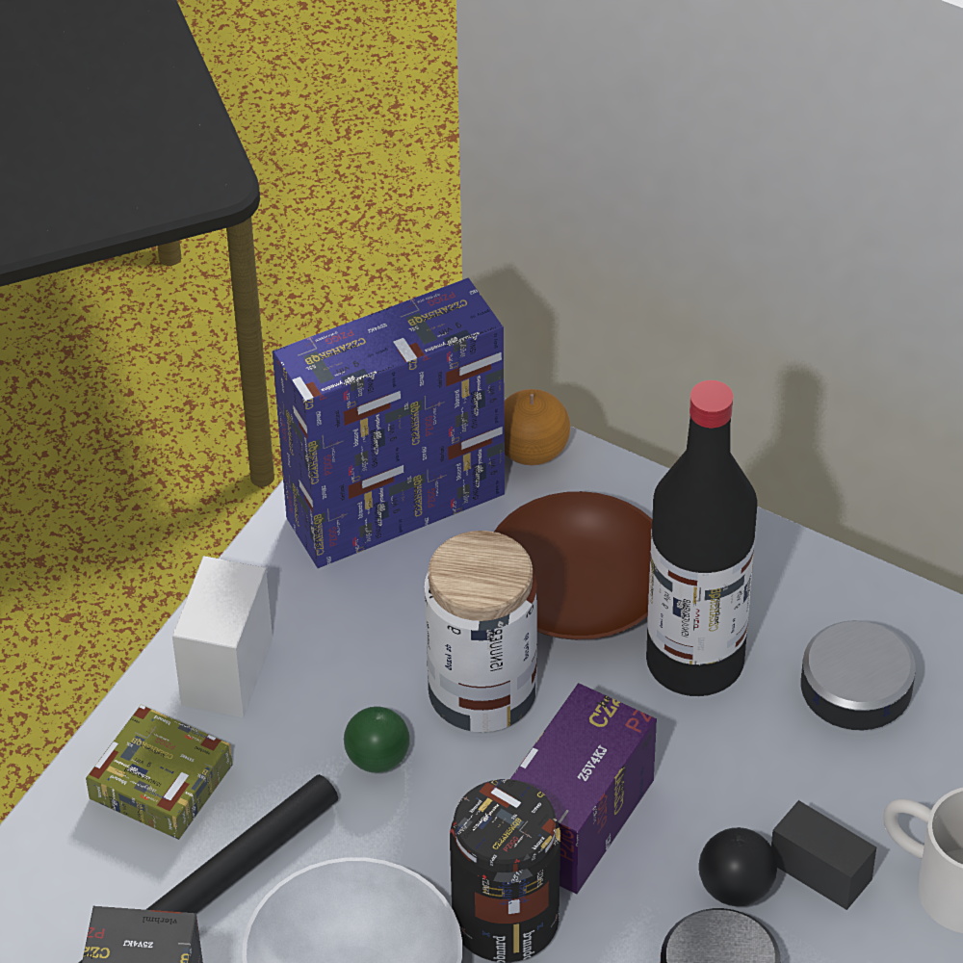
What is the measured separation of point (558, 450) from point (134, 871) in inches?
19.62

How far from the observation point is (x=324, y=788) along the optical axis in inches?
97.45

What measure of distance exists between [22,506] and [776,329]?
138.0 cm

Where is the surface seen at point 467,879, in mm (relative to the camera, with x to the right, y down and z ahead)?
(-10, 278, 2335)

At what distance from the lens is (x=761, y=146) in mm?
2594

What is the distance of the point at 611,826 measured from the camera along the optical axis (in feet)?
8.04

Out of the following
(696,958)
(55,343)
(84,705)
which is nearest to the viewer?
(696,958)

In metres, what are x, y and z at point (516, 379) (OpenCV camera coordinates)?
(0.031, -0.090, 2.965)

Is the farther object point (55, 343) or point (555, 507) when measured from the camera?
point (55, 343)

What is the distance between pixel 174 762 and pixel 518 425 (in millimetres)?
405

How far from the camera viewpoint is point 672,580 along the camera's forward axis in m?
2.46

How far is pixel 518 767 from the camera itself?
241.9cm

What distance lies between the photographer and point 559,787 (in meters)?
2.41

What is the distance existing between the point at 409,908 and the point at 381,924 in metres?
0.03

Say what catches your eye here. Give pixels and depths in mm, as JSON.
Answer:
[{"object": "block", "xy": [823, 854], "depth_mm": 2411}]

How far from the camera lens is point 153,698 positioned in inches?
100.82

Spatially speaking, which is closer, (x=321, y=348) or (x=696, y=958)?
(x=696, y=958)

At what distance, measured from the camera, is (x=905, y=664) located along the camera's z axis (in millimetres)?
2530
